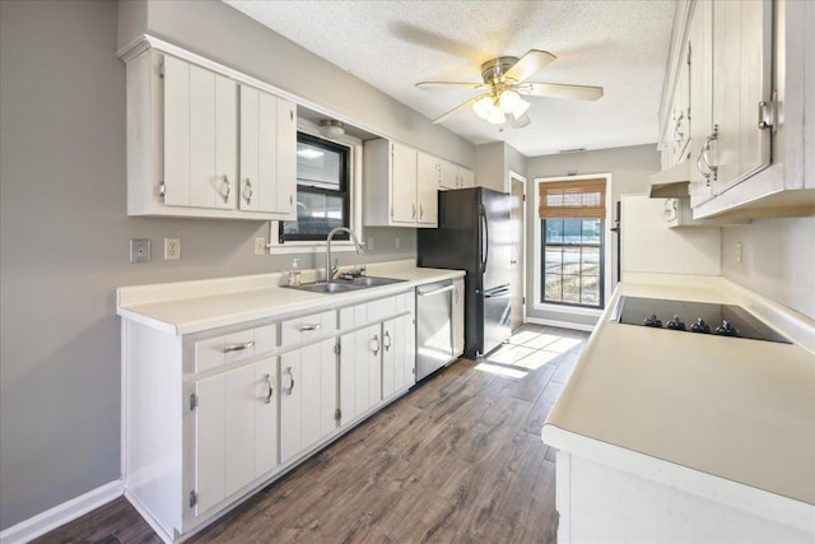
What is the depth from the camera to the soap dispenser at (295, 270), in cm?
260.5
